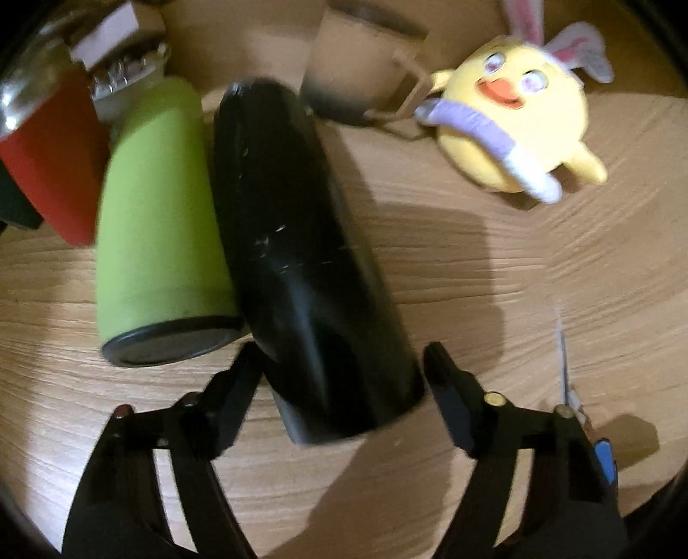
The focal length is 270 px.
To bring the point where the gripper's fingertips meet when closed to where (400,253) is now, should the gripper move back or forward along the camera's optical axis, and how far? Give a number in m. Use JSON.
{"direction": "forward", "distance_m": 0.054}

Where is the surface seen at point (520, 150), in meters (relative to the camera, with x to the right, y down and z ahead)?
(0.141, -0.102, 0.155)

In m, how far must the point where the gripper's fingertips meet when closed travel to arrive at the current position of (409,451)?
0.082

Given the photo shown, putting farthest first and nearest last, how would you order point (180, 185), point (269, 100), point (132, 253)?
1. point (269, 100)
2. point (180, 185)
3. point (132, 253)

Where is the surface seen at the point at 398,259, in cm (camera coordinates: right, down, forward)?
(3.9, -1.4, 18.1)

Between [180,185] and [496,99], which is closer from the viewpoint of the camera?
[180,185]

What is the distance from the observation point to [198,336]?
0.083 meters

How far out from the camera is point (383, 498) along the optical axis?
117 millimetres

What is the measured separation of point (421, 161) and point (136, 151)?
0.239m

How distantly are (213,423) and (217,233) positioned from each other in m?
0.076

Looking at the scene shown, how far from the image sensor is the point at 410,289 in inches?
6.91

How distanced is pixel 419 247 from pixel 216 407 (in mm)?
171

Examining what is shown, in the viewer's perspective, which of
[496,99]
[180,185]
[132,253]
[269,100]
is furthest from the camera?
[496,99]

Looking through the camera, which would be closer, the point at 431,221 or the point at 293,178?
the point at 293,178

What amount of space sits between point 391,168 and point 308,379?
197mm

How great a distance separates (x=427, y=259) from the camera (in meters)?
0.191

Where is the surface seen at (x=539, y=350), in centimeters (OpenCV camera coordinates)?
(19.5, 7.0, 20.0)

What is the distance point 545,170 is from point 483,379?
193 millimetres

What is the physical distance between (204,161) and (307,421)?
129 mm

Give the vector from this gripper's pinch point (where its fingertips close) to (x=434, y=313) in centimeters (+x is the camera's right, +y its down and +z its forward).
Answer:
(6.4, -1.1, 4.4)

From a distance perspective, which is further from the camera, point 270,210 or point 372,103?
point 372,103

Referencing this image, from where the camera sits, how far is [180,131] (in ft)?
0.334

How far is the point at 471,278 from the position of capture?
19.9 centimetres

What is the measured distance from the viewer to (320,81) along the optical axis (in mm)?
179

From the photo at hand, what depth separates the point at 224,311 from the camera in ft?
0.286

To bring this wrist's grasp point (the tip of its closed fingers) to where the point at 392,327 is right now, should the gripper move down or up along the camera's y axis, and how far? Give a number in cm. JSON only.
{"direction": "up", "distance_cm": 1.8}

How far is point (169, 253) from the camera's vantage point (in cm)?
7.7
